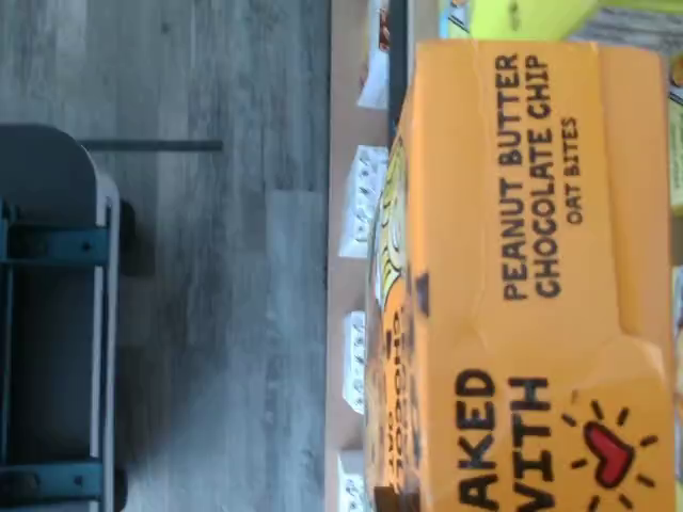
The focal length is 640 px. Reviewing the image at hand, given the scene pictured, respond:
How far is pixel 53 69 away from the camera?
41.04 inches

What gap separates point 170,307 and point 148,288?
45 mm

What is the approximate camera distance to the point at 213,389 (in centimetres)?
100.0

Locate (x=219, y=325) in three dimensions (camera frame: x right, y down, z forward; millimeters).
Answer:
(-207, 92, 1013)

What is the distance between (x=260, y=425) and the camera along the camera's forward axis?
3.273 ft

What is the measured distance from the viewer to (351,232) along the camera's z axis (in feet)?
2.69

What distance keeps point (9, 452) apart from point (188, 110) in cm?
59.7

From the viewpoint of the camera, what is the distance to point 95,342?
2.235 feet

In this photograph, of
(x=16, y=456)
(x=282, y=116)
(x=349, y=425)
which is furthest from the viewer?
(x=282, y=116)

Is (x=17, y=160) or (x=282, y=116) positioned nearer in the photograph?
(x=17, y=160)

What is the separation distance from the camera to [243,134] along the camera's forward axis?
1.05 meters

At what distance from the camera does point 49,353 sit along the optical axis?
2.210 ft

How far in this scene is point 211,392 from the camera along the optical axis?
3.280ft

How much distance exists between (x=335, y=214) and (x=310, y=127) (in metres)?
0.18

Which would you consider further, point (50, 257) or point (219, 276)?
point (219, 276)

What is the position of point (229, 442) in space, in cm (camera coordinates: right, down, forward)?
(-18.5, 26.8, 99.1)

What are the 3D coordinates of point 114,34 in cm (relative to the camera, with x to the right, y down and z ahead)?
(-38.5, -38.0, 105.7)

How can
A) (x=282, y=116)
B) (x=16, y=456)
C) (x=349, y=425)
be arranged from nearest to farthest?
(x=16, y=456) → (x=349, y=425) → (x=282, y=116)

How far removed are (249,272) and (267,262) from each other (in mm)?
33

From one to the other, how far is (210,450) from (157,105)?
555 mm

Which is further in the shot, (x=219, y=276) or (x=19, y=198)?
(x=219, y=276)

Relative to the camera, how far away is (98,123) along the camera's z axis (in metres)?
1.04

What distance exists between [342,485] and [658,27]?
0.70 m
